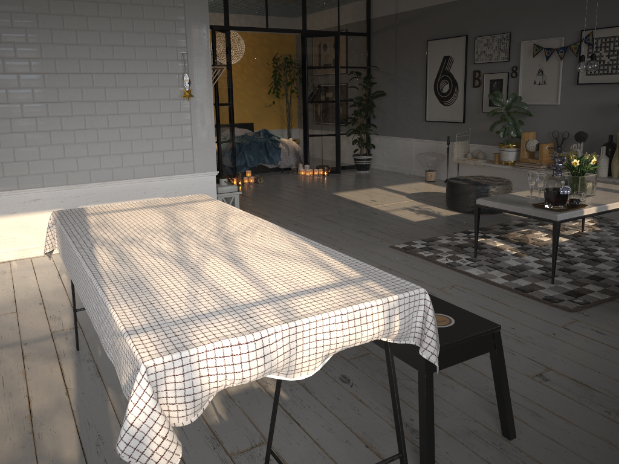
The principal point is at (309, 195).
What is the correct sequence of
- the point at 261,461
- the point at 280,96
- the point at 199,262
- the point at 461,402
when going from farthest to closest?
the point at 280,96, the point at 461,402, the point at 261,461, the point at 199,262

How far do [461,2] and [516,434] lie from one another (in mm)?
6728

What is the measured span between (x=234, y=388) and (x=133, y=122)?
123 inches

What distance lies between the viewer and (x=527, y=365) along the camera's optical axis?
8.69 feet

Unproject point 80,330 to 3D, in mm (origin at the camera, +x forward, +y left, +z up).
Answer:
(3148, 1347, -797)

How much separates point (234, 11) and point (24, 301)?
18.9 ft

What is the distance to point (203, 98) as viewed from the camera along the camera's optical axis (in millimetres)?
5195

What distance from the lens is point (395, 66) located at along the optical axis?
8.96 metres

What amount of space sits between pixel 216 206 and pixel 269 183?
549cm

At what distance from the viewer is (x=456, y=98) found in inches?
309

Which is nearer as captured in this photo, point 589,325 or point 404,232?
point 589,325

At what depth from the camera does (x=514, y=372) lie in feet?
8.47

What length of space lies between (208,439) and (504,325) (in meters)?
1.83

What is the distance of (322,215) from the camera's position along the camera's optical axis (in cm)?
601

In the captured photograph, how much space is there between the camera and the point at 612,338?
115 inches

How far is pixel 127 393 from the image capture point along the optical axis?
1.32 metres

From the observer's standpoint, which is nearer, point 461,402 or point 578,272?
point 461,402

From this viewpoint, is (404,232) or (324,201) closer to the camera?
(404,232)

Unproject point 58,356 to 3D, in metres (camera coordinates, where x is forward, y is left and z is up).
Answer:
(2.84, 1.33, -0.86)

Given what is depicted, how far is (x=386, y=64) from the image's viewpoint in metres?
9.16

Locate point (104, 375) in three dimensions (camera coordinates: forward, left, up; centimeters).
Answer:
(263, 101, -89)

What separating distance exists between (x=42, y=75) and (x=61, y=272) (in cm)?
165

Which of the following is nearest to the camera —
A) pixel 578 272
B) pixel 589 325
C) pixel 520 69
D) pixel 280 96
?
pixel 589 325
